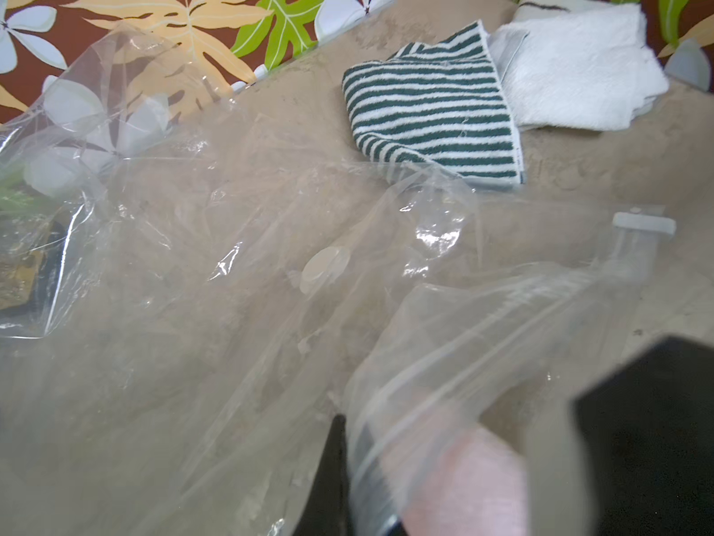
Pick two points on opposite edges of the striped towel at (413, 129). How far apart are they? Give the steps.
Real size ≈ 18.3 cm
Edges: (358, 147), (504, 100)
Apparent size = sqrt((504 - 358)^2 + (147 - 100)^2) = 153 px
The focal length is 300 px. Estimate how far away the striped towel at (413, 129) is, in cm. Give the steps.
Distance = focal length * real size / apparent size = 300 * 18.3 / 153 = 35.9 cm
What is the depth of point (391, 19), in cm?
52.6
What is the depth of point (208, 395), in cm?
29.2
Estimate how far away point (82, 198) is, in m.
0.423
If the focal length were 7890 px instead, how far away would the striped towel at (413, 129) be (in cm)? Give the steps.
Distance = focal length * real size / apparent size = 7890 * 18.3 / 153 = 943.7 cm
